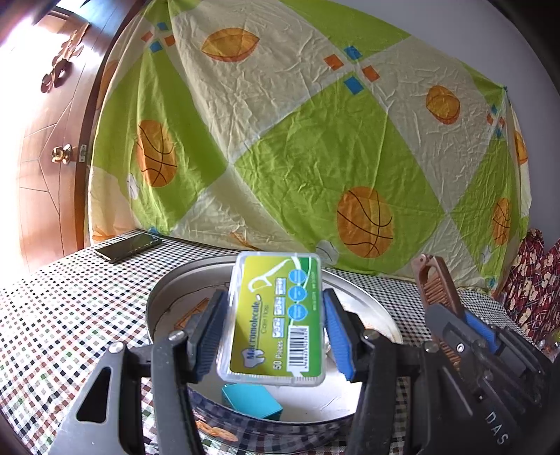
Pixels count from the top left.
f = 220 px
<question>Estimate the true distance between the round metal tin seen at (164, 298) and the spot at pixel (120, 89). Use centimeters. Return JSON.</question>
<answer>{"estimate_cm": 57.7}</answer>
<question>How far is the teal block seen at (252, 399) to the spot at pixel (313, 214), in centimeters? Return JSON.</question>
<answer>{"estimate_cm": 38.7}</answer>
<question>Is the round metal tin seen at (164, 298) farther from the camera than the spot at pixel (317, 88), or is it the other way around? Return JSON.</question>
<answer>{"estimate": "spot at pixel (317, 88)"}</answer>
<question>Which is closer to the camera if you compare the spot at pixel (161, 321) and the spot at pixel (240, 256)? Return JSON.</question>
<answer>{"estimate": "spot at pixel (240, 256)"}</answer>
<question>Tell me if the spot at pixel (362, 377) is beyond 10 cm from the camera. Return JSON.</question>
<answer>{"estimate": false}</answer>
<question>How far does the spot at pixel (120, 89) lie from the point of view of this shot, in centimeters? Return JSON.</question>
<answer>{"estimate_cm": 36.0}</answer>
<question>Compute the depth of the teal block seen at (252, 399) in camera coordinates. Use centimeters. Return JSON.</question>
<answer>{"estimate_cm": 12.4}</answer>
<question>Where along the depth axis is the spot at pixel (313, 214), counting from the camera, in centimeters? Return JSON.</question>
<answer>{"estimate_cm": 45.6}</answer>
